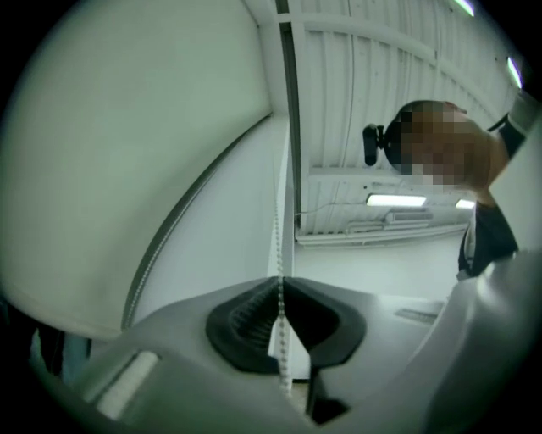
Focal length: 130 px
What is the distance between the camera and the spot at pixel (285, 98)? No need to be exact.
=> The z-distance from the camera to the spot at pixel (285, 98) is 0.8 meters.
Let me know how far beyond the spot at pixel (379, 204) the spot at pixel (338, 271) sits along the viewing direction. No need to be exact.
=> The difference in camera distance, the spot at pixel (338, 271) minus the spot at pixel (379, 204), is 0.6 meters.
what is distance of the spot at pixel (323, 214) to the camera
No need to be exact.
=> The spot at pixel (323, 214) is at a depth of 2.2 meters.
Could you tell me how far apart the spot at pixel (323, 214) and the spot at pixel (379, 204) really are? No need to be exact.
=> The segment joining the spot at pixel (323, 214) and the spot at pixel (379, 204) has a length of 0.9 meters.
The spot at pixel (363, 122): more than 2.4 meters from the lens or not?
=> No
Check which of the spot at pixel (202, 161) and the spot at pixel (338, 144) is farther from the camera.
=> Checking the spot at pixel (202, 161) against the spot at pixel (338, 144), the farther from the camera turns out to be the spot at pixel (338, 144).
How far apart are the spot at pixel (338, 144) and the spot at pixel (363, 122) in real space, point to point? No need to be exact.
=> Taking depth into account, the spot at pixel (338, 144) and the spot at pixel (363, 122) are 0.4 meters apart.
